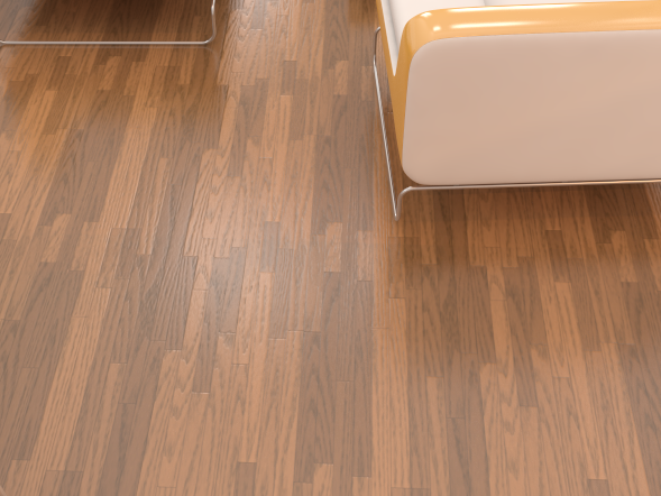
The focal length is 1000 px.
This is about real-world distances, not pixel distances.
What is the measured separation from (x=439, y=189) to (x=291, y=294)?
0.50 meters

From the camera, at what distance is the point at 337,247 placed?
2.82 m

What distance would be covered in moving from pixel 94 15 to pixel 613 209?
199 centimetres

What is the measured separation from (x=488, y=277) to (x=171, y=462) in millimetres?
996

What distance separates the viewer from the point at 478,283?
2.73 meters

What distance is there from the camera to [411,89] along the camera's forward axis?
8.21ft

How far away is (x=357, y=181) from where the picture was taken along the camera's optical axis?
3010mm

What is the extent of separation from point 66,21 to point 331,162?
49.3 inches

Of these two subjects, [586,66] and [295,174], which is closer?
[586,66]

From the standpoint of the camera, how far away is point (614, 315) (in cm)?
265

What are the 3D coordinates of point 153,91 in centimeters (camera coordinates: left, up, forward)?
(60, 53, 332)

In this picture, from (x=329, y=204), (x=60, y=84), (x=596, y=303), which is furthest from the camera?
(x=60, y=84)

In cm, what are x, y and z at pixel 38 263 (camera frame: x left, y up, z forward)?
(82, -4, 276)

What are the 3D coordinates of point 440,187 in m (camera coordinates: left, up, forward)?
(-0.30, 0.17, 2.76)

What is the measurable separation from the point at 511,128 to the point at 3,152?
158cm

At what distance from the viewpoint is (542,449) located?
2.37 metres

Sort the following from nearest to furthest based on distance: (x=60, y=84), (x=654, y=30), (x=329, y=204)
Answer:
(x=654, y=30) → (x=329, y=204) → (x=60, y=84)

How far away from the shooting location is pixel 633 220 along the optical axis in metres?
2.90

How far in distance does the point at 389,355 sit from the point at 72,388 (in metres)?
0.80

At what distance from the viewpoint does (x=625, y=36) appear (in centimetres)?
242

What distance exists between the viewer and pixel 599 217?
2.91 metres

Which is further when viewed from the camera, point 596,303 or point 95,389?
point 596,303

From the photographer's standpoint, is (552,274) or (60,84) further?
(60,84)
